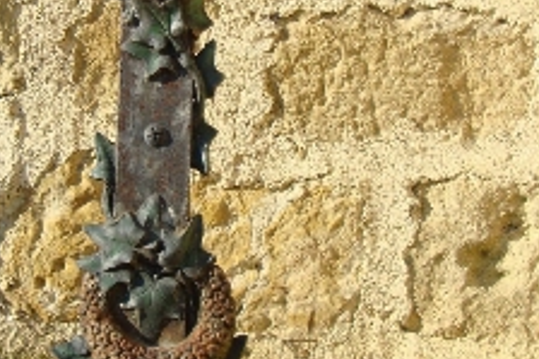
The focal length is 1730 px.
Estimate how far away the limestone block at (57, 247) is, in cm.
195.0
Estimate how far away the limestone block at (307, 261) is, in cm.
196.5
